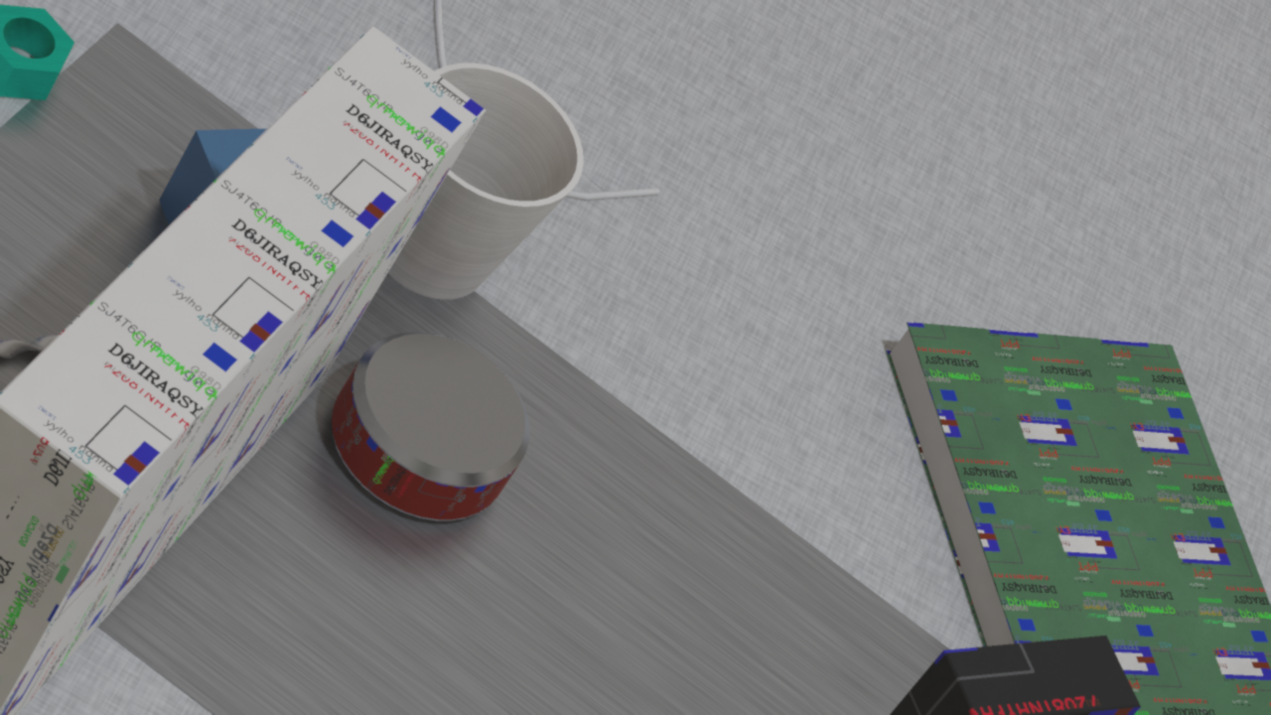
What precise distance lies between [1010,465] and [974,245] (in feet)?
0.546

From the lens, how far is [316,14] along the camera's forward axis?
2.038 m

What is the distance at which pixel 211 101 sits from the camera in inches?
77.56

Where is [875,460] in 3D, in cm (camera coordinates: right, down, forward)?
(11.5, 4.9, 201.1)

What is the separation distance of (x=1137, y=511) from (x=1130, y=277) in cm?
18.6

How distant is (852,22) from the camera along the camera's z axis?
2.208 metres

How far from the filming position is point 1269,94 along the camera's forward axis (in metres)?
2.322

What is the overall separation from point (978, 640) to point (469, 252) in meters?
0.301

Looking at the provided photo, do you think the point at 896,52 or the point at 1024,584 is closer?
the point at 1024,584

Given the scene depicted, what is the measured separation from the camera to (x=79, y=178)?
1904 mm

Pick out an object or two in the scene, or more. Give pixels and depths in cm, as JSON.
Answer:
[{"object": "can", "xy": [430, 426], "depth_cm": 185.3}, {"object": "cup", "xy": [501, 179], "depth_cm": 196.7}]

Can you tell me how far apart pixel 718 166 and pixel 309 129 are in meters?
0.423

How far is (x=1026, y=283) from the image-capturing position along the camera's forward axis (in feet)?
7.012

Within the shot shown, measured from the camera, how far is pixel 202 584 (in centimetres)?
178.9

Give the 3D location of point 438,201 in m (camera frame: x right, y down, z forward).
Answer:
(-0.089, -0.071, 1.896)

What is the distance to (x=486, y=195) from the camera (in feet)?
6.179

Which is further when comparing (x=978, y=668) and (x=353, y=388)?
(x=353, y=388)
